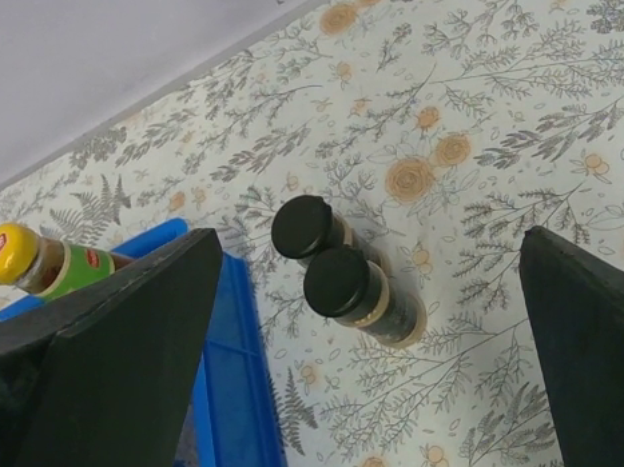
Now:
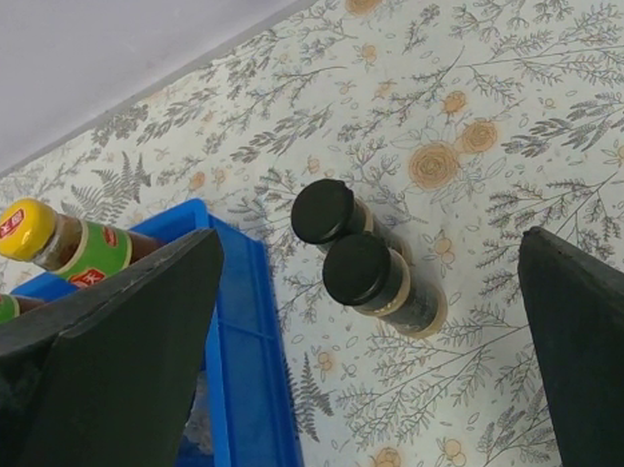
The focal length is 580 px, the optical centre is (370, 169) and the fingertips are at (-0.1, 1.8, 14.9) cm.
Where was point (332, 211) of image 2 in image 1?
[311, 225]
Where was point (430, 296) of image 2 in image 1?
[410, 307]
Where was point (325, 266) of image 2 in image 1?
[306, 280]
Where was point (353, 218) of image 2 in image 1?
[332, 232]
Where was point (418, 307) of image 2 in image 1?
[398, 317]
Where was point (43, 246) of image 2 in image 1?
[26, 269]
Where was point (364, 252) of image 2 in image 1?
[344, 265]
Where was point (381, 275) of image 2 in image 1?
[361, 287]
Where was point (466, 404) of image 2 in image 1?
[448, 411]
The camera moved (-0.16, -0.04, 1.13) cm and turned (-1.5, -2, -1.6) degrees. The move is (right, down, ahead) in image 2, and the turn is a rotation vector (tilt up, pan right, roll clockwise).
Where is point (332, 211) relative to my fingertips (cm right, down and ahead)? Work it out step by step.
Match in image 1: (311, 225)
Lens distortion: small
With the camera's turn undone = (311, 225) rotated by (1.5, 2, 1.6) degrees = (330, 208)
Disparity in y = 208 - 211 = -3 px, too small to triangulate
Depth by eye ≈ 33.5 cm
Right of the camera = (x - centre x) * depth / focal length = (332 - 370) * 33.5 / 580 = -2.2 cm
Down from the camera = (y - centre y) * depth / focal length = (211 - 169) * 33.5 / 580 = 2.4 cm
From the fingertips = (right, down, depth) - fingertips = (-2.2, 2.4, 33.5) - (-0.1, 1.8, 14.9) = (-2.1, 0.6, 18.6) cm
If I closed now, would that point be between the fingertips? no
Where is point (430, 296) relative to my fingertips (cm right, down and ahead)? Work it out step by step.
Match in image 1: (410, 307)
Lens distortion: small
With the camera's turn undone = (410, 307) rotated by (1.5, 2, 1.6) degrees = (426, 293)
Disparity in x = 426 - 430 = -4 px, too small to triangulate
Depth by eye ≈ 36.9 cm
Right of the camera = (x - centre x) * depth / focal length = (430 - 370) * 36.9 / 580 = 3.8 cm
Down from the camera = (y - centre y) * depth / focal length = (296 - 169) * 36.9 / 580 = 8.1 cm
From the fingertips = (right, down, depth) - fingertips = (3.8, 8.1, 36.9) - (-0.1, 1.8, 14.9) = (3.9, 6.3, 22.0) cm
If I closed now, would that point be between the fingertips? no
